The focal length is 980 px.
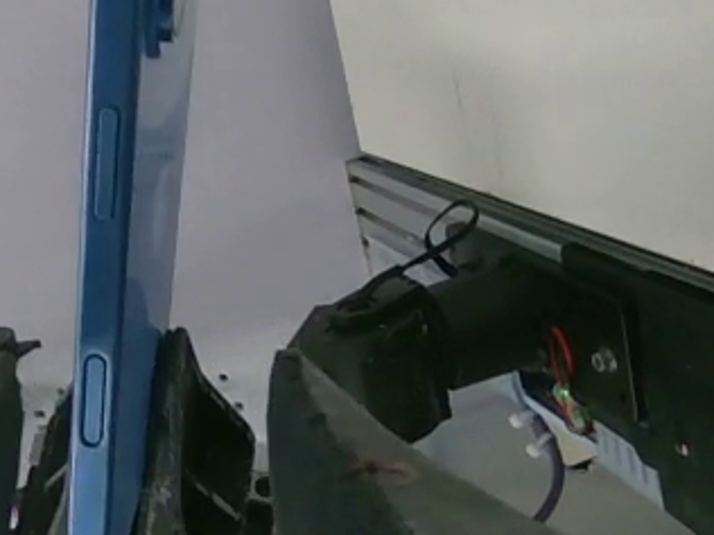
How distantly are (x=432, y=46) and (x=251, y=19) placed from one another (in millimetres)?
223

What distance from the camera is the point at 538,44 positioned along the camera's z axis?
0.512m

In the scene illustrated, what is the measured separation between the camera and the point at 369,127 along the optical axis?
78.9 cm

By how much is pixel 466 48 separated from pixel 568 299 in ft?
0.514

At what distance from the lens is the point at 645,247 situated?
19.02 inches

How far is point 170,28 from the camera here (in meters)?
0.143

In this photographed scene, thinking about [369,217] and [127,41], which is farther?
[369,217]

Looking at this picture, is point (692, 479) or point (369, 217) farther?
point (369, 217)

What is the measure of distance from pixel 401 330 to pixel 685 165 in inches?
6.79

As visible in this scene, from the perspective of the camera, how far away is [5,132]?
75.4 centimetres

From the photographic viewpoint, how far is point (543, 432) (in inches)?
25.90

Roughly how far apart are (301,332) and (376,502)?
47.7 centimetres

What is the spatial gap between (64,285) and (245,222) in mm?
166

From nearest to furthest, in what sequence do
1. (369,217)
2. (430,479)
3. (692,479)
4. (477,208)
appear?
(430,479)
(692,479)
(477,208)
(369,217)

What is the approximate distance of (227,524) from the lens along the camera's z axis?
233 millimetres

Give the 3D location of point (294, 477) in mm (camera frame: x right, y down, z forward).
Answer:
(-7, 23, 110)

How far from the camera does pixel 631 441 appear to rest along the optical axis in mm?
548

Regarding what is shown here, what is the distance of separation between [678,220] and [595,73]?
77mm

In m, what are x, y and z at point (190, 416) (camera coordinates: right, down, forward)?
(-0.038, 0.033, 0.217)

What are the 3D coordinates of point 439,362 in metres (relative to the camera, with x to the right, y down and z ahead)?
(0.044, 0.054, 0.578)

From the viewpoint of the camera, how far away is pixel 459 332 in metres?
0.582

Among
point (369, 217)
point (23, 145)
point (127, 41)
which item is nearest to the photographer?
point (127, 41)

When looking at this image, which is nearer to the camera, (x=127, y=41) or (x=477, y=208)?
(x=127, y=41)
